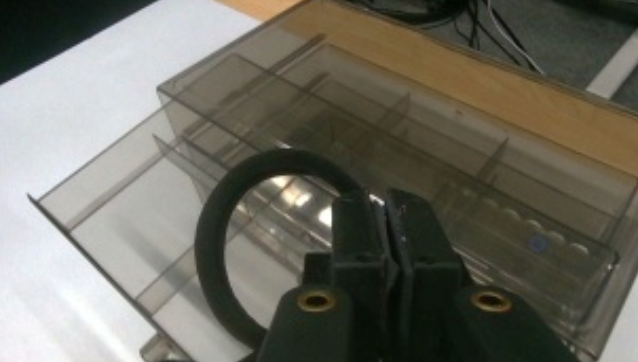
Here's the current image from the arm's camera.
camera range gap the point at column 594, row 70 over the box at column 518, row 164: 45 in
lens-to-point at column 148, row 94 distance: 17 in
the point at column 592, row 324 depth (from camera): 6 in
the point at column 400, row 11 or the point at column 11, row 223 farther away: the point at column 400, row 11
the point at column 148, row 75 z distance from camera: 17 in
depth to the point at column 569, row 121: 10 in
